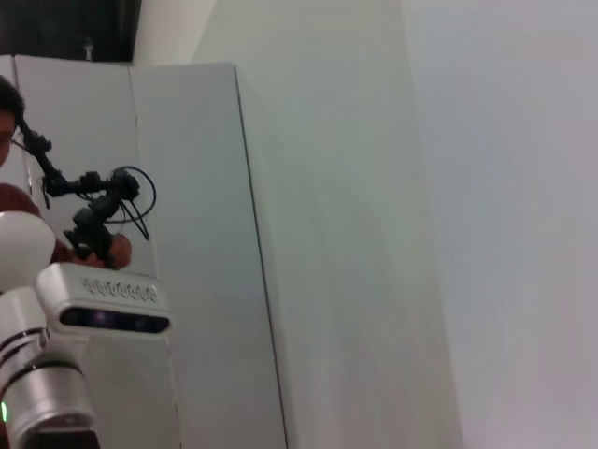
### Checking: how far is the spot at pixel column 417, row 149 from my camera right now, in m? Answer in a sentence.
Seen from the camera, the spot at pixel column 417, row 149 lies at a depth of 1.102m.

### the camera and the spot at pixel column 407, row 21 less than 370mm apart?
No

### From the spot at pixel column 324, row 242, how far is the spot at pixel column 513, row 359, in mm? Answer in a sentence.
The straight-line distance between the spot at pixel column 324, row 242 and the spot at pixel column 513, row 359 is 874mm.

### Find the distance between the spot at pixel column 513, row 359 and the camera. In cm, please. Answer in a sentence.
Relative to the camera, the spot at pixel column 513, row 359 sits at a depth of 69.8cm.

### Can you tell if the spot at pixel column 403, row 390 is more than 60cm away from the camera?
Yes

